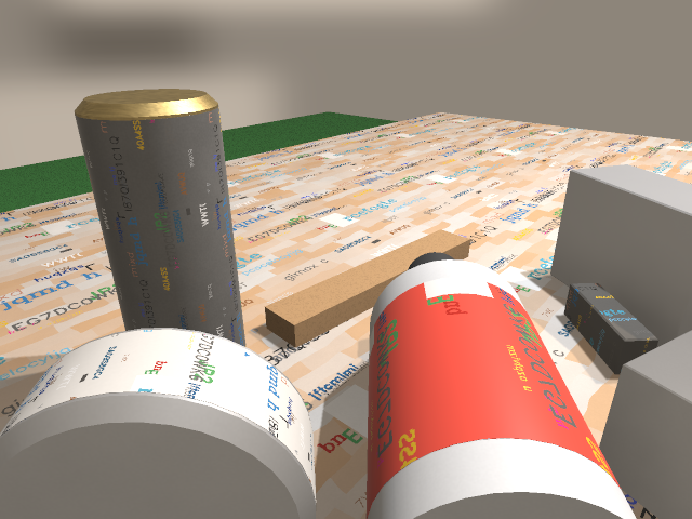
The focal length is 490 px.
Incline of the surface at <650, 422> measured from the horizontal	90 degrees
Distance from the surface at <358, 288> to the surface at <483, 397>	6.7 inches
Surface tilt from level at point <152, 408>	46 degrees
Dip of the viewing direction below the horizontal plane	25 degrees
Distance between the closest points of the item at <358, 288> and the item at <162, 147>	0.9 inches
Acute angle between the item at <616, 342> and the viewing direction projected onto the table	2 degrees
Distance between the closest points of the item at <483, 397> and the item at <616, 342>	2.2 inches
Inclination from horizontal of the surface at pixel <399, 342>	45 degrees
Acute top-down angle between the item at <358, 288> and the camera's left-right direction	44 degrees
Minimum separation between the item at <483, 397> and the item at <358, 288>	1.3 inches
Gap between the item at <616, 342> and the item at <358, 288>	3.4 inches
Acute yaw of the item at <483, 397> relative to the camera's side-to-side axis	87 degrees
